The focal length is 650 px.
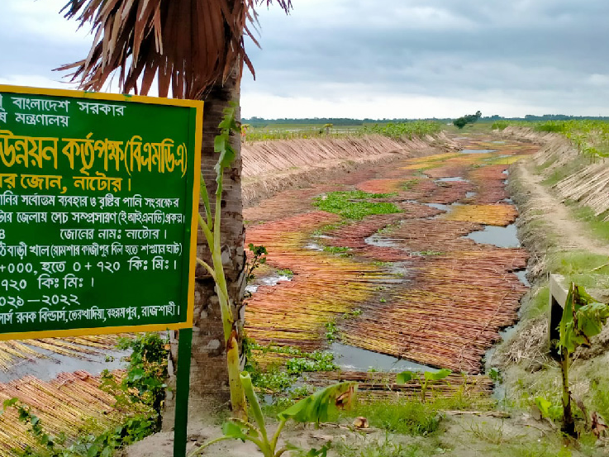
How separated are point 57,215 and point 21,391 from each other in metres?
2.99

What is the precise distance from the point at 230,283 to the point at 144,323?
4.61ft

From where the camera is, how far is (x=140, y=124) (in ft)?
8.12

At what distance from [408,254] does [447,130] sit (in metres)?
64.0

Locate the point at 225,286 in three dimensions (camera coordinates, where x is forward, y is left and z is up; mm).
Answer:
(3416, 421, -307)

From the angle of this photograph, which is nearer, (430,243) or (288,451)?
(288,451)

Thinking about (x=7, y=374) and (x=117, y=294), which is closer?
(x=117, y=294)

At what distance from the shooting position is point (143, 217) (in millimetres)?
2518

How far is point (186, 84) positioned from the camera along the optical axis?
356 centimetres

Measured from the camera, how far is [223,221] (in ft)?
12.7

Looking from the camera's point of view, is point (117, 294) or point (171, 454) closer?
point (117, 294)

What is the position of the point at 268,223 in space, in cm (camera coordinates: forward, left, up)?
(1290, 71, 10)

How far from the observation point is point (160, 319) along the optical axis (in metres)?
2.57

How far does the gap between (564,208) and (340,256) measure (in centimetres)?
608

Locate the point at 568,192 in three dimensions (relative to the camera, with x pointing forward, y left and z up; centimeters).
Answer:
(1487, -591, 82)

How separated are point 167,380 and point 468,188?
17377 millimetres

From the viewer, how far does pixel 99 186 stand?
2.42 meters

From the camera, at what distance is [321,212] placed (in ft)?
47.2

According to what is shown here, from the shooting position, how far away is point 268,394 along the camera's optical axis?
5.06 metres

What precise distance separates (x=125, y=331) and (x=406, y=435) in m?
1.95

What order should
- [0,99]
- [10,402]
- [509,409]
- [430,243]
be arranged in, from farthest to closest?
[430,243] → [509,409] → [10,402] → [0,99]

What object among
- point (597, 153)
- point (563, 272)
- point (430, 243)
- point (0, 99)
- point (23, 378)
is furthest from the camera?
point (597, 153)

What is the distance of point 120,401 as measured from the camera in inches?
176
